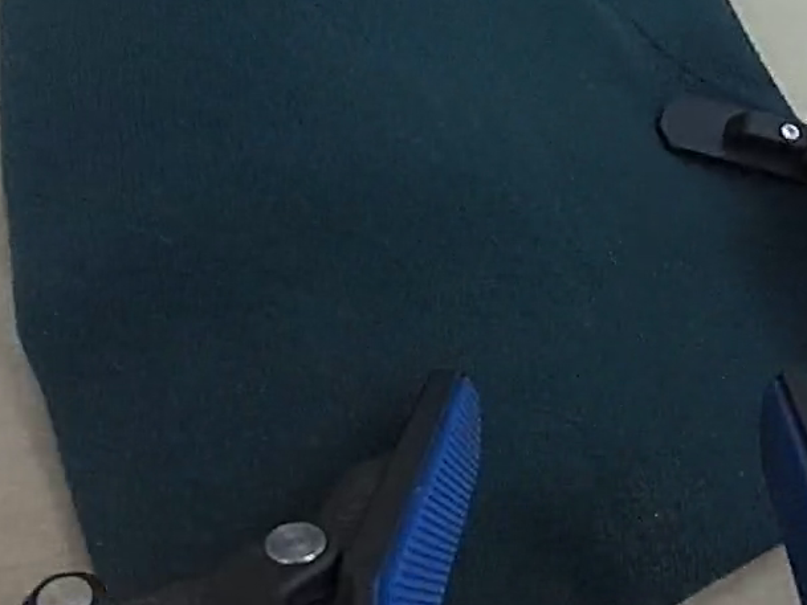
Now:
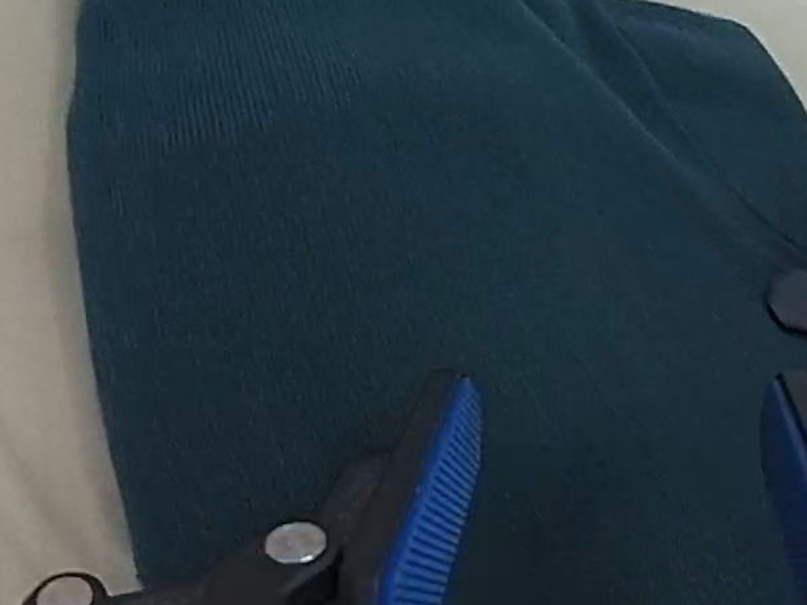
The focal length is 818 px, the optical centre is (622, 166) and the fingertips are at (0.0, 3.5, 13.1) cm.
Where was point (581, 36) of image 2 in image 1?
out of view
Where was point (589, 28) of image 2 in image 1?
out of view
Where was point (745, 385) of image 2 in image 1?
[634, 201]
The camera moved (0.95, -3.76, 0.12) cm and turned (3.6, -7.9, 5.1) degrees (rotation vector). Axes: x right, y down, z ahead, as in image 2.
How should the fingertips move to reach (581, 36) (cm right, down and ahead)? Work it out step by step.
In image 1: out of view, so can't triangulate
Estimated depth ≈ 30.2 cm
Right of the camera = (x − centre x) × depth / focal length = (581 − 622) × 30.2 / 818 = -1.5 cm
Down from the camera = (y − centre y) × depth / focal length = (36 − 166) × 30.2 / 818 = -4.8 cm
From the fingertips = (right, down, depth) − fingertips = (-1.5, -4.8, 30.2) − (0.0, 3.5, 13.1) = (-1.5, -8.3, 17.1) cm
Is that point where the fingertips would close? no
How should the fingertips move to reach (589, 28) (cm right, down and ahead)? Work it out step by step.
In image 1: out of view, so can't triangulate
Estimated depth ≈ 30.6 cm
Right of the camera = (x − centre x) × depth / focal length = (589 − 622) × 30.6 / 818 = -1.2 cm
Down from the camera = (y − centre y) × depth / focal length = (28 − 166) × 30.6 / 818 = -5.2 cm
From the fingertips = (right, down, depth) − fingertips = (-1.2, -5.2, 30.6) − (0.0, 3.5, 13.1) = (-1.2, -8.7, 17.5) cm
Is that point where the fingertips would close? no
